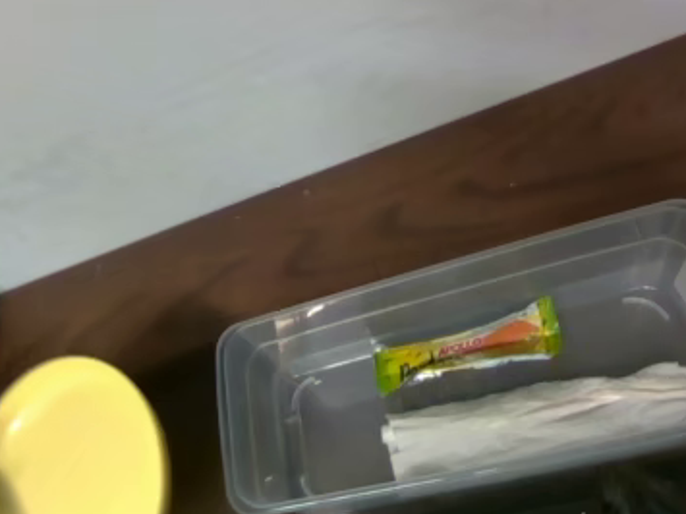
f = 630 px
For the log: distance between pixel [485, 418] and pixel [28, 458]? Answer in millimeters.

343 millimeters

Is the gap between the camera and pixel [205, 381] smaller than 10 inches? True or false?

False

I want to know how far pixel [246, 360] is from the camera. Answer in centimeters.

45.0 centimeters

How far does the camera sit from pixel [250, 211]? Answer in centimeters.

61.9 centimeters

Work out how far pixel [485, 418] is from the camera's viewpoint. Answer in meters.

0.434 meters

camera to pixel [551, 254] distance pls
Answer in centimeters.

44.0 centimeters

